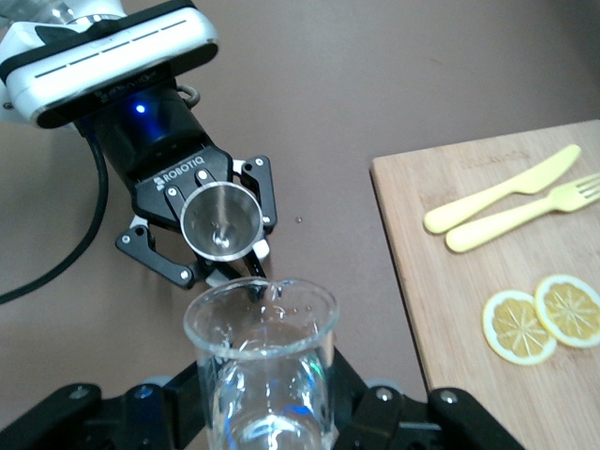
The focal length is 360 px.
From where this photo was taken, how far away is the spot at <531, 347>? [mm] Roughly 288 mm
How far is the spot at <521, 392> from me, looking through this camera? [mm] Roughly 280 mm
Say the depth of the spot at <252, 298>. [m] Roughly 0.147 m
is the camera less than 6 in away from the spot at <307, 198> No
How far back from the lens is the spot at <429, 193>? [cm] Roughly 34.6 cm
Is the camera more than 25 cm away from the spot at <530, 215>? Yes
